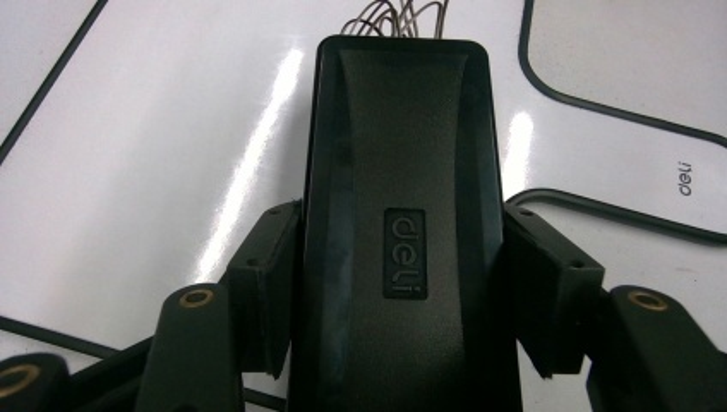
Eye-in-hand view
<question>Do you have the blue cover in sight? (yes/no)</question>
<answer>No</answer>
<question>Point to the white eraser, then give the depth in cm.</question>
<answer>I can't see the white eraser here.</answer>
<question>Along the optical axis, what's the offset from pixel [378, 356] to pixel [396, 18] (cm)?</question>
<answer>7.4 centimetres</answer>
